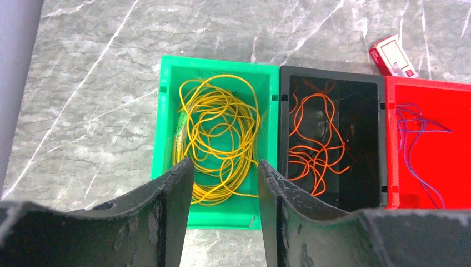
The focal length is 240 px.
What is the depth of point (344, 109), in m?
0.318
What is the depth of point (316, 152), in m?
0.320
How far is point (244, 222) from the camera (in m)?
0.265
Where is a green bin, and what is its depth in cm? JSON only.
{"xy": [234, 214], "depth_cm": 26.2}
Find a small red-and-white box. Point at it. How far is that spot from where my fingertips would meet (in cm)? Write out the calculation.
Where the fingertips would meet: pixel (225, 163), depth: about 14.9 cm
Small red-and-white box: pixel (388, 55), depth: about 33.8 cm
Ahead = object depth - fingertip depth = 33.8 - 14.9 = 18.9 cm
Right of the fingertips: about 22.5 cm
Down from the fingertips: about -13.1 cm
Distance = sqrt(ahead^2 + right^2 + down^2) = sqrt(18.9^2 + 22.5^2 + (-13.1)^2) = 32.2 cm
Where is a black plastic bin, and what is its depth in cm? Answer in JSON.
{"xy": [355, 90], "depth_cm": 28.5}
